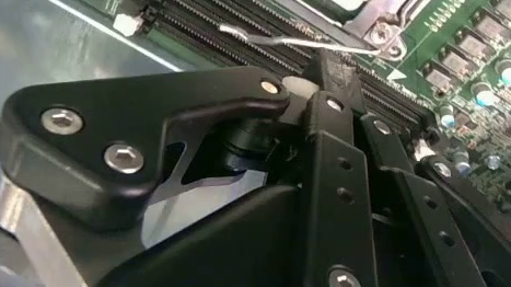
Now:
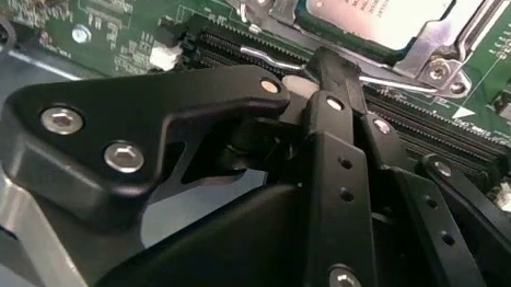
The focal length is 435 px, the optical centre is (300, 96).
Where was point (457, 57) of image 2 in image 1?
[398, 24]
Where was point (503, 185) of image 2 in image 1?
[421, 140]
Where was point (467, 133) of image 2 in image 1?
[398, 93]
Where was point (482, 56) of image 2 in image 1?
[417, 26]
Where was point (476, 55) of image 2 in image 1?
[413, 25]
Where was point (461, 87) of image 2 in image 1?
[397, 51]
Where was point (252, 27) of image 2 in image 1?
out of view
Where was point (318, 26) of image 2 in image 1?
out of view
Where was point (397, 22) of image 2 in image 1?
out of view
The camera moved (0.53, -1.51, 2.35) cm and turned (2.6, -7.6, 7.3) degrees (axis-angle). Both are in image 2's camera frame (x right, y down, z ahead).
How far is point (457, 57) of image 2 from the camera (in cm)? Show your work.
In image 1: (398, 24)
Lens distortion: small
Corrected for the turn = (398, 24) rotated by (-2.6, 7.6, -7.3) degrees = (451, 26)
Shift in y = 26 - 57 = -31 px
Pixels from centre = 26 - 96 = -70 px
Depth = (focal length · move down - pixels from centre · move ahead) / shift = (435 · (-1.51) - (-70) · 2.35) / (-31) = (-656.85 - (-164.5)) / (-31) = -492.35 / (-31) = 15.9 cm
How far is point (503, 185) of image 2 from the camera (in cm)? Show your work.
In image 1: (421, 140)
Lens distortion: small
Corrected for the turn = (421, 140) rotated by (-2.6, 7.6, -7.3) degrees = (493, 142)
Shift in y = 142 - 185 = -43 px
Pixels from centre = 142 - 96 = 46 px
Depth = (focal length · move down - pixels from centre · move ahead) / shift = (435 · (-1.51) - 46 · 2.35) / (-43) = (-656.85 - 108.1) / (-43) = -764.95 / (-43) = 17.8 cm
